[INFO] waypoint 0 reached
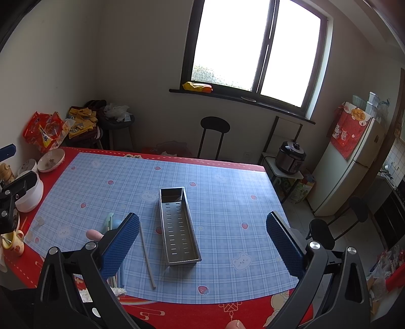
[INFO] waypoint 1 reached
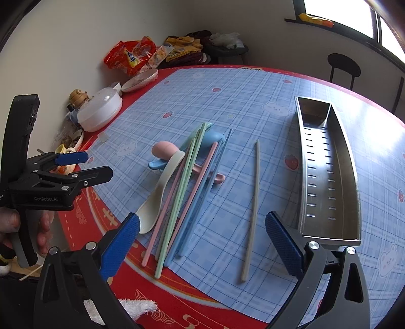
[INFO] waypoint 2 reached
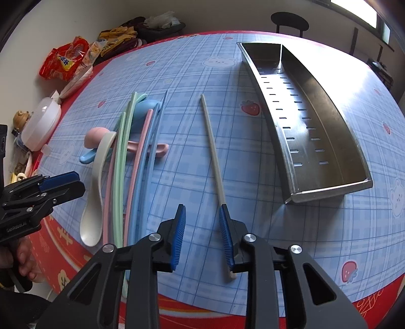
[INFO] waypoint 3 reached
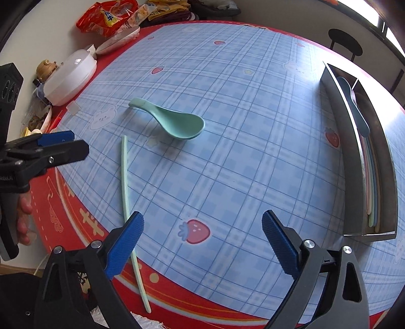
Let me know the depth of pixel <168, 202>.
The depth is 0.158 m.
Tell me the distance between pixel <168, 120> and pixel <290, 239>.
About 0.174 m.
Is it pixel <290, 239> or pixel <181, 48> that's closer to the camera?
Pixel <290, 239> is nearer the lens.
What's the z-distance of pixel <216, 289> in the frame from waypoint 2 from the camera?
Its depth is about 0.109 m.
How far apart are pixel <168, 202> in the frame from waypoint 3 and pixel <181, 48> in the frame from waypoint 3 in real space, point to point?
They're about 0.342 m apart.
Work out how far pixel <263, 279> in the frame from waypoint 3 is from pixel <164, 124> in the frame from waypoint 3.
They're about 0.202 m apart.
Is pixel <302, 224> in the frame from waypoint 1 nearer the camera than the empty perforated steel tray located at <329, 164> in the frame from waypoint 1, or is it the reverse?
Pixel <302, 224> in the frame from waypoint 1 is closer.
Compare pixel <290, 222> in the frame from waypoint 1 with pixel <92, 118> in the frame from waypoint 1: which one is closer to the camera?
I'd say pixel <290, 222> in the frame from waypoint 1.
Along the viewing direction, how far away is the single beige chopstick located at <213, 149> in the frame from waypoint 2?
Approximately 0.170 m.
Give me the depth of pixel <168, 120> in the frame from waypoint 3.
It's about 0.181 m away.
